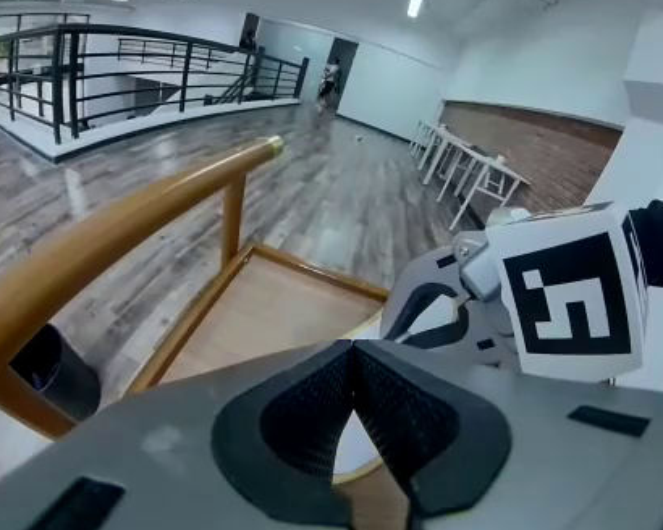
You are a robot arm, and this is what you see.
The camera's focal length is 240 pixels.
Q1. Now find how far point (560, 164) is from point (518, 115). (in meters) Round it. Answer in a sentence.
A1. The distance from point (518, 115) to point (560, 164) is 1.1 m.

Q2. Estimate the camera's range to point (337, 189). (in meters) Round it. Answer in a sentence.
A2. From the viewpoint of this photo, point (337, 189) is 2.1 m away.

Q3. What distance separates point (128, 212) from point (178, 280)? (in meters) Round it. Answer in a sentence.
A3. A straight line from point (128, 212) to point (178, 280) would be 1.0 m long.

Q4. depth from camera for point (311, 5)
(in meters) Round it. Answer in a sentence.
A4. The image puts point (311, 5) at a depth of 3.7 m.

